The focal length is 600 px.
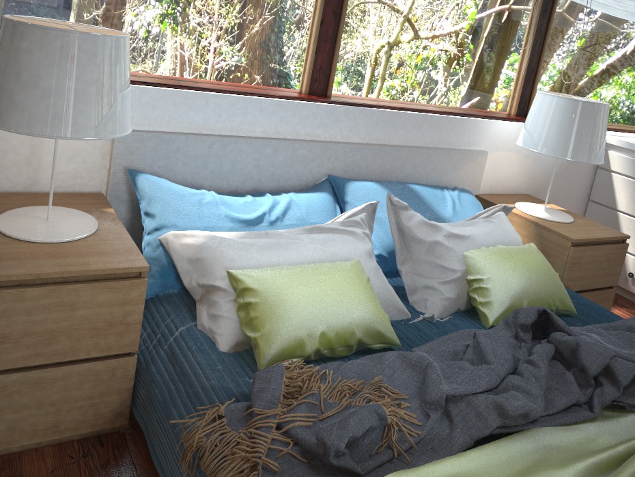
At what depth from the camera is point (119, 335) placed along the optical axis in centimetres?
168

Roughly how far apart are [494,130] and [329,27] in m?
1.10

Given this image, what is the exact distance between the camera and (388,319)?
74.5 inches

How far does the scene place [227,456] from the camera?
1.44 metres

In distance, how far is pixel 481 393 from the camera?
5.12ft

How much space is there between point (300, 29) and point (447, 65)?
95 cm

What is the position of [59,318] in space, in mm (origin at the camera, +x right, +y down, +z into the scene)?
(-654, 199, 1568)

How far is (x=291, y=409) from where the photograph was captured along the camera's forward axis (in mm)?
1466

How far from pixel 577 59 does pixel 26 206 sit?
289 cm

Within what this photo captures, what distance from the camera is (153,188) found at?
6.60ft

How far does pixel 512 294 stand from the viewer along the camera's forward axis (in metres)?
2.19

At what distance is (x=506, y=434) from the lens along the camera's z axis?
163 cm

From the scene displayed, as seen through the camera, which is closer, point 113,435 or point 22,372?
point 22,372

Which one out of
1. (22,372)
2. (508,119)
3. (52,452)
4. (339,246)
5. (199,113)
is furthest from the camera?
(508,119)

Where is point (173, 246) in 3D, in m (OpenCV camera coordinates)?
(-0.46, 0.02, 1.91)

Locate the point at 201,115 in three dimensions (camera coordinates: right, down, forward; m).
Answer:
(-0.44, -0.46, 2.21)

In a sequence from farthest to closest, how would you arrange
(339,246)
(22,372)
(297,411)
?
(339,246) → (22,372) → (297,411)

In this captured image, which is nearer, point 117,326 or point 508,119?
point 117,326

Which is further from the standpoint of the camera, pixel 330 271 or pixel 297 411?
pixel 330 271

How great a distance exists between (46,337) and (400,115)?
175 centimetres

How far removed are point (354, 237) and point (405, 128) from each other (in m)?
0.85

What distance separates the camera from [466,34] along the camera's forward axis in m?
2.89

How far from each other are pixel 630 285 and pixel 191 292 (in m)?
2.72
